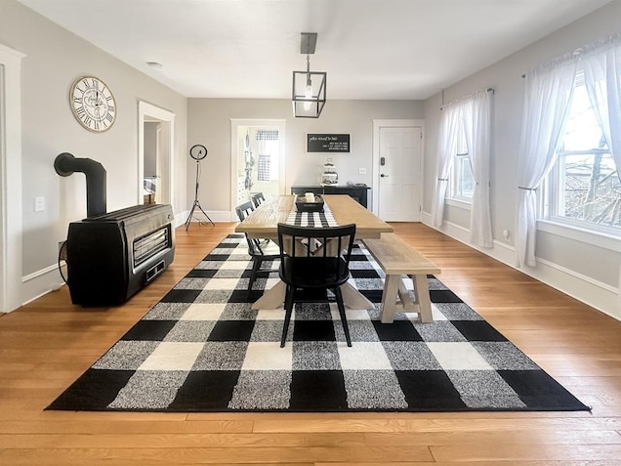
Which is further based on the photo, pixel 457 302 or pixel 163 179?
pixel 163 179

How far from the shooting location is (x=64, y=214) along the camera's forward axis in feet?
12.9

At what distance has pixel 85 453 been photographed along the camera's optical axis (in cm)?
162

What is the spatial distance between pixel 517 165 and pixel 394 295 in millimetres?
2725

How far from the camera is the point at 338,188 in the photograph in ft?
25.3

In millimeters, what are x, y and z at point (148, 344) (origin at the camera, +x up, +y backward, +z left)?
(-675, -2583, 981)

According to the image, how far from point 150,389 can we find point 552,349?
7.56 feet

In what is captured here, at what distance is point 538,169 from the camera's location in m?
4.07

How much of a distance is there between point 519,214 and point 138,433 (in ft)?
13.0

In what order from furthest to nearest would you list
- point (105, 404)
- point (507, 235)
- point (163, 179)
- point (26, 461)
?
point (163, 179) > point (507, 235) > point (105, 404) > point (26, 461)

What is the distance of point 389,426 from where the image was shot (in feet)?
5.92

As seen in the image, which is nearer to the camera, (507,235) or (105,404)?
(105,404)

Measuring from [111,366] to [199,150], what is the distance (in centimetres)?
628

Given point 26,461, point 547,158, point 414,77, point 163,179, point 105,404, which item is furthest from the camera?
point 163,179

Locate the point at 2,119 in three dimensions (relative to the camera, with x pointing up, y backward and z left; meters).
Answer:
(0.81, -3.05, 2.21)

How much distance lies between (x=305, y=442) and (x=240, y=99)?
23.7 ft

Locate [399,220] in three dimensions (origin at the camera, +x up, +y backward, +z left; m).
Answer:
(0.25, -8.43, -1.77)

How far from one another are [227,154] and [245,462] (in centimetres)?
702

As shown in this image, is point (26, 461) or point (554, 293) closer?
point (26, 461)

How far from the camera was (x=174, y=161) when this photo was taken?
287 inches

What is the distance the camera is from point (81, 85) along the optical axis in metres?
4.13

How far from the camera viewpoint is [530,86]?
4.27 meters

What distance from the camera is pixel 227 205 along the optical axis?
27.0 feet
